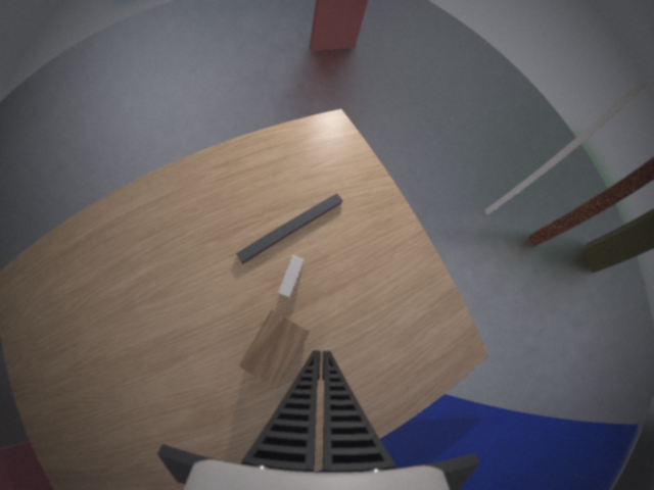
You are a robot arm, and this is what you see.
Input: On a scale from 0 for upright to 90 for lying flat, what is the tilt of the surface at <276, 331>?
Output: 90°
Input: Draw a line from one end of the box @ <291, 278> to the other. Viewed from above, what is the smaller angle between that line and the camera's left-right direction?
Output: 71°
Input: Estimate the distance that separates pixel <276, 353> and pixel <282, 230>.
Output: 18.3 centimeters
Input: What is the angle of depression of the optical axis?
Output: 69°
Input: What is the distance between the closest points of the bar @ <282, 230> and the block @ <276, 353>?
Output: 8.6 centimeters
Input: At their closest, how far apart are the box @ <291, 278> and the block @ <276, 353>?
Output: 2.6 centimeters
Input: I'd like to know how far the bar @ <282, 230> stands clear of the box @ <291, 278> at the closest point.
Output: 3.6 centimeters
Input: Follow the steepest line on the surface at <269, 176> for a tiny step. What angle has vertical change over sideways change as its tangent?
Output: 0°
